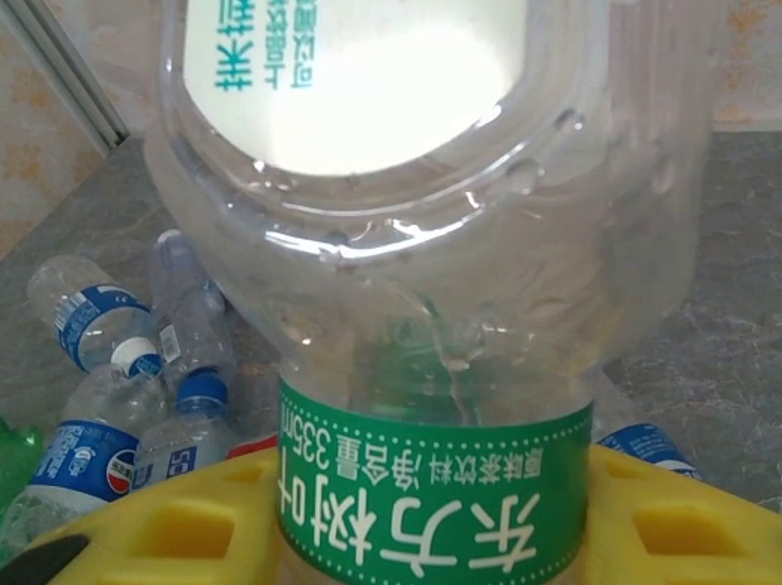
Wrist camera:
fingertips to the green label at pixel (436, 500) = 0.035 m.
